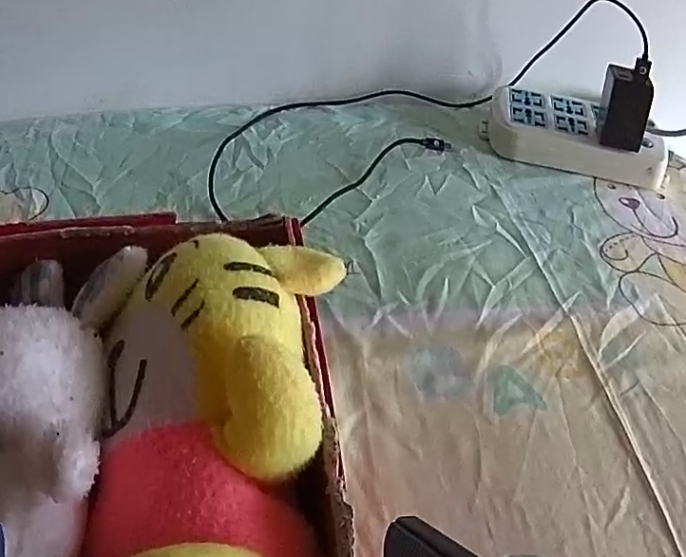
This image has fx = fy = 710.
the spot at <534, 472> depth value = 14 inches.
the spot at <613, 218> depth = 22 inches.
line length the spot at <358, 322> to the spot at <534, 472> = 6 inches.
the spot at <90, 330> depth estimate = 10 inches.
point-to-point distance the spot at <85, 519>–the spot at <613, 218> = 19 inches.
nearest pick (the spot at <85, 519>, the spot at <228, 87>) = The spot at <85, 519>.
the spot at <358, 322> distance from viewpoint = 18 inches.
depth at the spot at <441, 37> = 26 inches.
